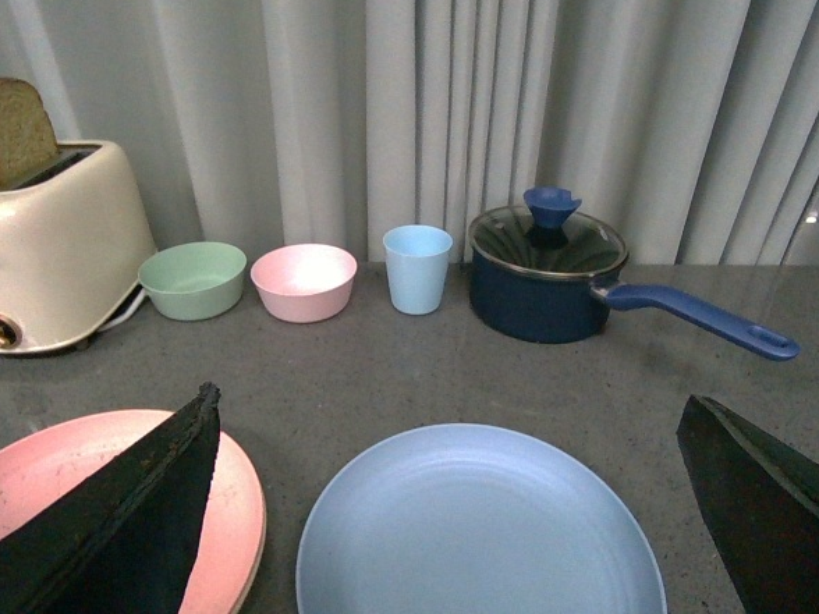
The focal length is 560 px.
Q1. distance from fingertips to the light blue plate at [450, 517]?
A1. 324mm

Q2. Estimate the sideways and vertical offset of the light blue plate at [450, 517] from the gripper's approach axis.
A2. 27mm to the right and 267mm down

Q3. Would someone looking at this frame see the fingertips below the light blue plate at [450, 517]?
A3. no

